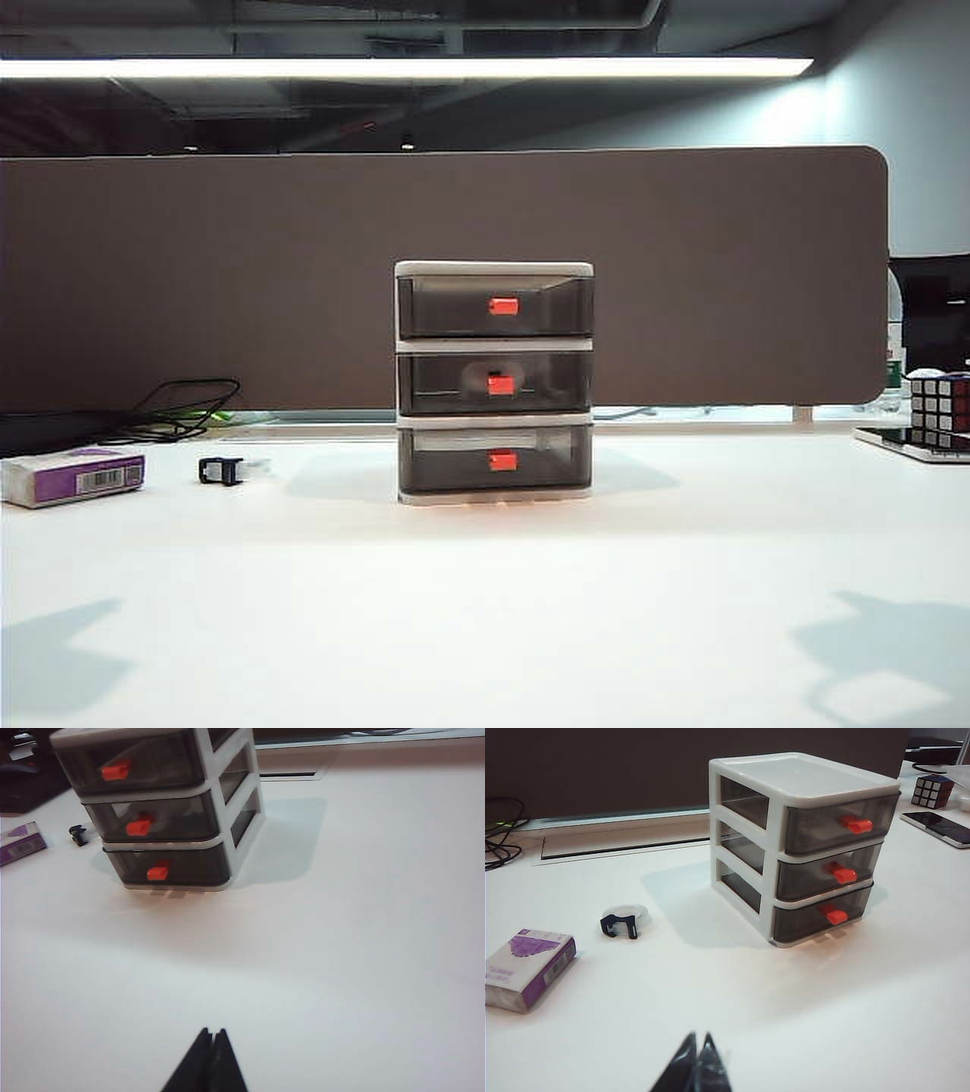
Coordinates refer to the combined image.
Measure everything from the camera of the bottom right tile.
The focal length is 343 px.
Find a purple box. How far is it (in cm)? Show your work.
Position in the image: (527, 967)
Edge pixels: (502, 946), (549, 988)
Apparent size = sqrt((549 - 502)^2 + (988 - 946)^2) = 63 px
Actual size ≈ 5.8 cm
Depth = focal length * actual size / apparent size = 343 * 5.8 / 63 = 31.6 cm
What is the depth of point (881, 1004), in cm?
29.9
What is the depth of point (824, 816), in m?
0.296
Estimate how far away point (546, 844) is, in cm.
56.7
